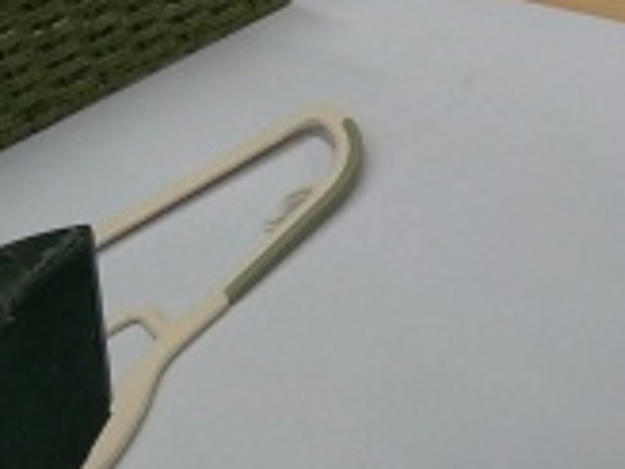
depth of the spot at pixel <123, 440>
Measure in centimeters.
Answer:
27.8
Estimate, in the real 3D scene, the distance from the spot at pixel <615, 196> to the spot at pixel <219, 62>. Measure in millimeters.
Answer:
259
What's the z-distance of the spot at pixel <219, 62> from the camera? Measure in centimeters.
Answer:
49.5
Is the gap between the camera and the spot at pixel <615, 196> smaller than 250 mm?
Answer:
No.
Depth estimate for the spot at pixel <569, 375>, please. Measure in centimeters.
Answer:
26.2
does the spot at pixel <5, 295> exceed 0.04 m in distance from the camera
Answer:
Yes.
